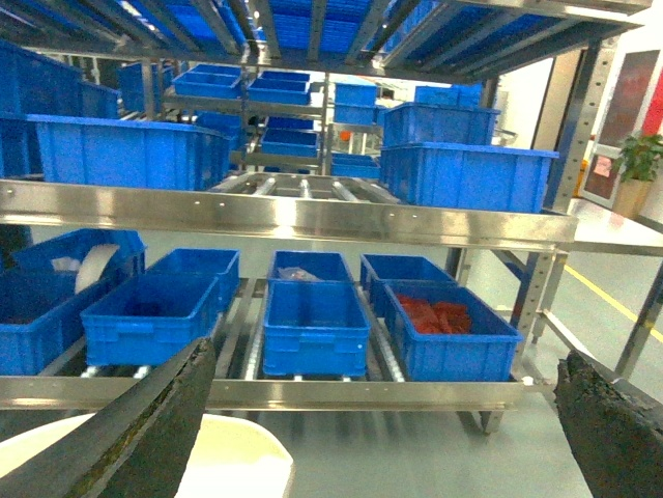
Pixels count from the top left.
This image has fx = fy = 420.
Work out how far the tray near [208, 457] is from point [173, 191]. about 841 millimetres
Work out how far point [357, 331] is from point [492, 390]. about 469 millimetres
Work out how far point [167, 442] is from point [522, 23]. about 1462 millimetres
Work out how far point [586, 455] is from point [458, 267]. about 2053 millimetres
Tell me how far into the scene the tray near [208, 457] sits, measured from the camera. about 260 millimetres
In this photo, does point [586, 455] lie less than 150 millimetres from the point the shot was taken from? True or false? true
